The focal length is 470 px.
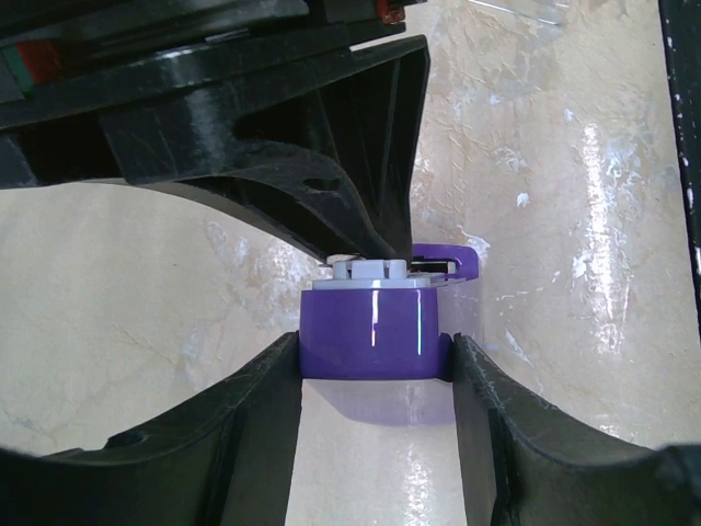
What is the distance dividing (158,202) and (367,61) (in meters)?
0.300

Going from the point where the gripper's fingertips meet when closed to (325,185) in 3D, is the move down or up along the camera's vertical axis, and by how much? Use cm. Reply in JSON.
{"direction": "up", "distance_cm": 4.4}

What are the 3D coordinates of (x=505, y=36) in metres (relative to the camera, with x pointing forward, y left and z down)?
(0.339, -0.115, -0.168)

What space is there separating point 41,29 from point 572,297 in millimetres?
302

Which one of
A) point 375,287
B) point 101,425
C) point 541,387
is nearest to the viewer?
point 375,287

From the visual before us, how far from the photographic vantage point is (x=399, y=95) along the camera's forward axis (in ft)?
0.465

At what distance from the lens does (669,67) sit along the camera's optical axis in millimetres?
309

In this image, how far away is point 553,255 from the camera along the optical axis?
0.306 meters

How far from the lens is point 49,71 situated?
0.077 metres

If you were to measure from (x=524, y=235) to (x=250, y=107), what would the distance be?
27.4cm

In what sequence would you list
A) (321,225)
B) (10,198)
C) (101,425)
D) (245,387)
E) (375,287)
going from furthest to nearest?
(10,198) > (101,425) > (321,225) > (375,287) > (245,387)

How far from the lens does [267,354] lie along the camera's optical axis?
125 millimetres

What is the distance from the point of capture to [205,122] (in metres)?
0.069

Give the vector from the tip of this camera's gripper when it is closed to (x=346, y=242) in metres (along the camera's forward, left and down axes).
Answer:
(0.000, 0.010, -0.032)

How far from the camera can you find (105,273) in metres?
0.370

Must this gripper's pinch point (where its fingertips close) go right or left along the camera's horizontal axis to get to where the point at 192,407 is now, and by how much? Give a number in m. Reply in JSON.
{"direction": "left", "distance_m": 0.039}

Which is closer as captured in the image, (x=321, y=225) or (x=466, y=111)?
(x=321, y=225)

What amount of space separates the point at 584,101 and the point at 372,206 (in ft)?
0.836

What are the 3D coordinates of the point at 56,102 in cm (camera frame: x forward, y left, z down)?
(7.7, 4.5, -2.5)

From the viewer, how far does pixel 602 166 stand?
30.9 cm

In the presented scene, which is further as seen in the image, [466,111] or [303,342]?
[466,111]

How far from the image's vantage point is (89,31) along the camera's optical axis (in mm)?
75

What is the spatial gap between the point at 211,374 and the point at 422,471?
15.9 cm

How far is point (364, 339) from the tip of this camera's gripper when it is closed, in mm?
24

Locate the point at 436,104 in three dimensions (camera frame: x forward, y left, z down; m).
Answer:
(0.341, -0.063, -0.116)

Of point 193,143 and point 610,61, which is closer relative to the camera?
point 193,143

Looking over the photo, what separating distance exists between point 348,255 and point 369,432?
183 mm
